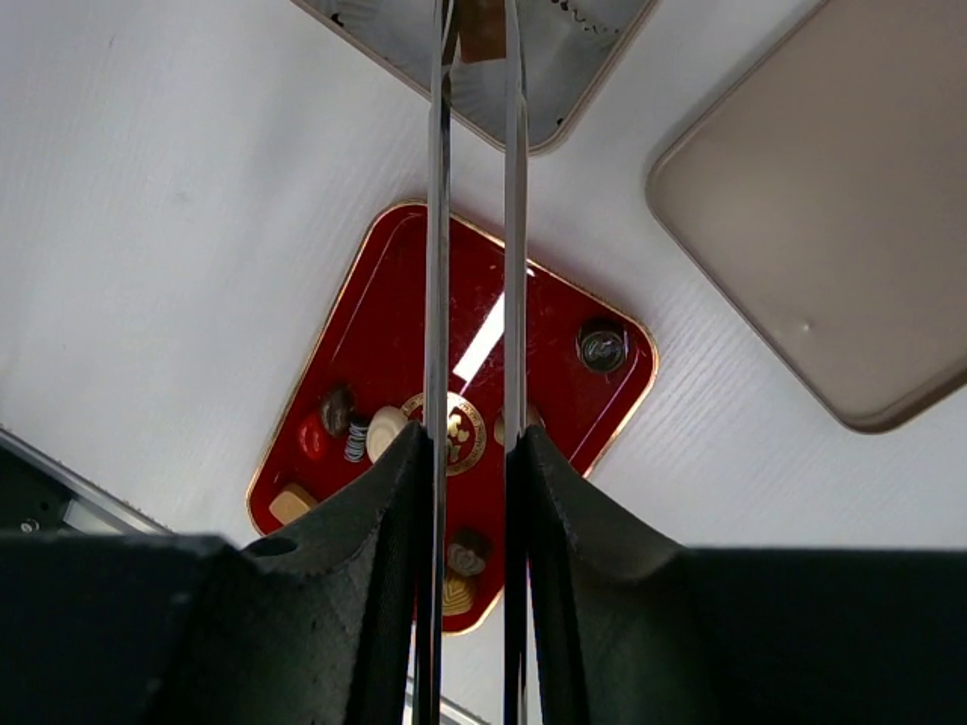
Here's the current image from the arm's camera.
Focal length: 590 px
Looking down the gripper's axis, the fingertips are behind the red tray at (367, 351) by 14.2 cm.
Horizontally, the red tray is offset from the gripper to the left.
